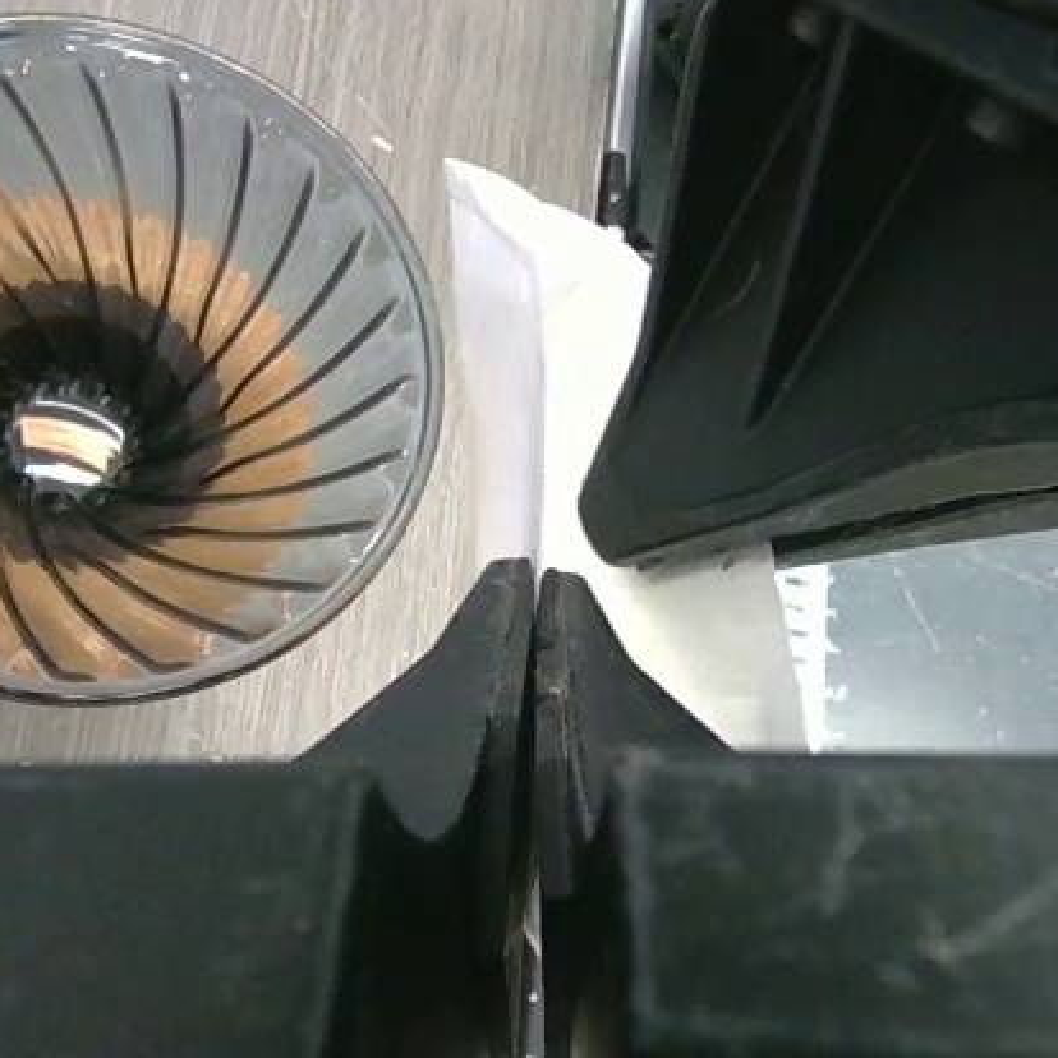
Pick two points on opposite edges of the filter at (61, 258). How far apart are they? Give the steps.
Actual size ≈ 10.7 cm
Opposite edges: (61, 19), (61, 698)
Size in pixels = 698 − 19 = 679 px
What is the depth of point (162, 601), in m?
0.19
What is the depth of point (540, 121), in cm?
46.5
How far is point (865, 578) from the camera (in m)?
0.50
